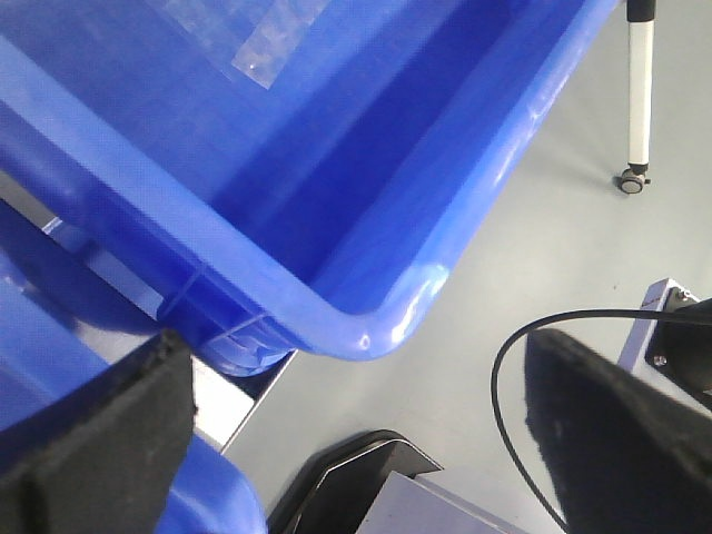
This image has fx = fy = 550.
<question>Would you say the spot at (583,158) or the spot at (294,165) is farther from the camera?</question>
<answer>the spot at (583,158)</answer>
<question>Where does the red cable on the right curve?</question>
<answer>The cable on the right is black, not red, and it curves down towards the bottom of the view.</answer>
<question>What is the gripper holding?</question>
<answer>Nothing</answer>
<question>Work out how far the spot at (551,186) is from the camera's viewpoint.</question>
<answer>approximately 67 inches</answer>
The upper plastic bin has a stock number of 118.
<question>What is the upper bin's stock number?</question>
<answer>The upper bin's stock number is 118.</answer>
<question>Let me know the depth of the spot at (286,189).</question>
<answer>approximately 14 inches</answer>
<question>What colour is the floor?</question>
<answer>The floor is grey.</answer>
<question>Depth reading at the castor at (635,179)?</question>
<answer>approximately 71 inches</answer>
